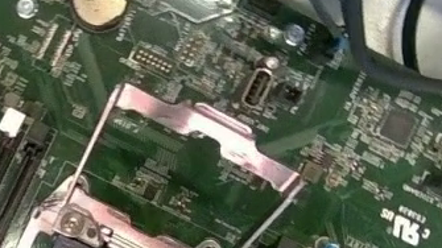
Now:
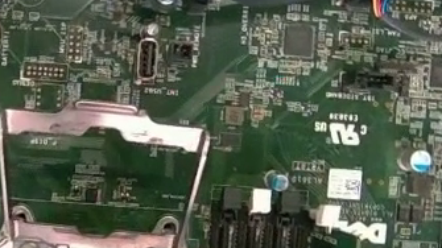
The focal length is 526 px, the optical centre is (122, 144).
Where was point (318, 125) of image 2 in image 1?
[385, 213]
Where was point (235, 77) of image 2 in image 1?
[326, 136]
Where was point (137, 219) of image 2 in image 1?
[183, 232]
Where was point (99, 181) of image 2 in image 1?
[163, 182]
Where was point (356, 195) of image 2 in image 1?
out of view
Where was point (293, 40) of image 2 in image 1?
[393, 124]
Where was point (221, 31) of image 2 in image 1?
[330, 89]
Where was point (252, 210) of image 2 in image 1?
out of view
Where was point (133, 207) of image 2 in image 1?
[184, 219]
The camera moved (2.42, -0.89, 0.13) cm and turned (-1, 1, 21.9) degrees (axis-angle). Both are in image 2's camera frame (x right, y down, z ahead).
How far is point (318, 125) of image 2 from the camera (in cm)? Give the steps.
Same point in image 1: (385, 213)
Lens distortion: small
With the camera's turn undone = (385, 213) rotated by (1, -1, -21.9) degrees = (379, 103)
Disparity in x = 379 - 318 = 61 px
Pixels from centre = 379 - 122 = 257 px
Depth = (focal length * move right - pixels from centre * move ahead) / disparity = (526 * 2.42 - 257 * 0.13) / 61 = (1272.92 - 33.41) / 61 = 1239.51 / 61 = 20.3 cm
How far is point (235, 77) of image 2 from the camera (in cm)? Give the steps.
Same point in image 1: (326, 136)
Lens distortion: small
With the camera's turn undone = (326, 136) rotated by (1, -1, -21.9) degrees = (297, 54)
Disparity in x = 297 - 235 = 62 px
Pixels from centre = 297 - 122 = 175 px
Depth = (focal length * move right - pixels from centre * move ahead) / disparity = (526 * 2.42 - 175 * 0.13) / 62 = (1272.92 - 22.75) / 62 = 1250.17 / 62 = 20.2 cm
